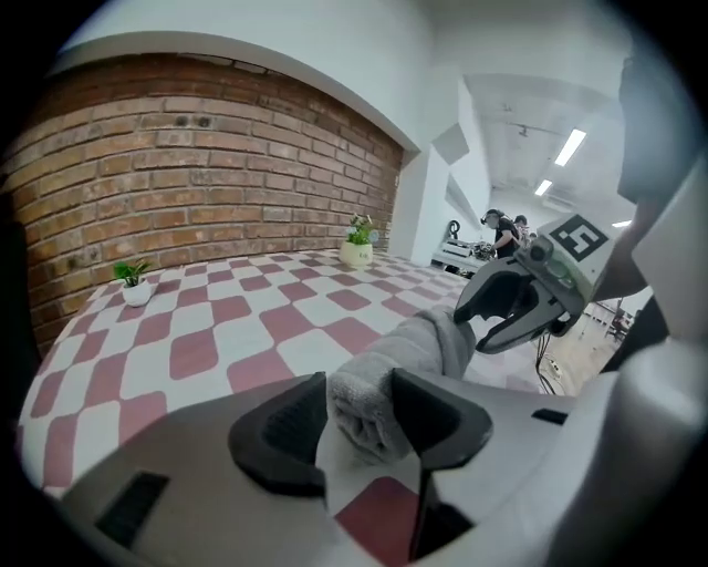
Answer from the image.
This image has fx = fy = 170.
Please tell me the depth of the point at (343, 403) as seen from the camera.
0.097 meters

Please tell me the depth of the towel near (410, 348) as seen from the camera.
0.122 meters

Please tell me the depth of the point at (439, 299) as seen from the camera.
0.413 meters

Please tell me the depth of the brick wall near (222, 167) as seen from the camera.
0.372 meters

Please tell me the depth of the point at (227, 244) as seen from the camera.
0.476 meters

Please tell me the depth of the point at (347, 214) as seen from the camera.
0.818 meters

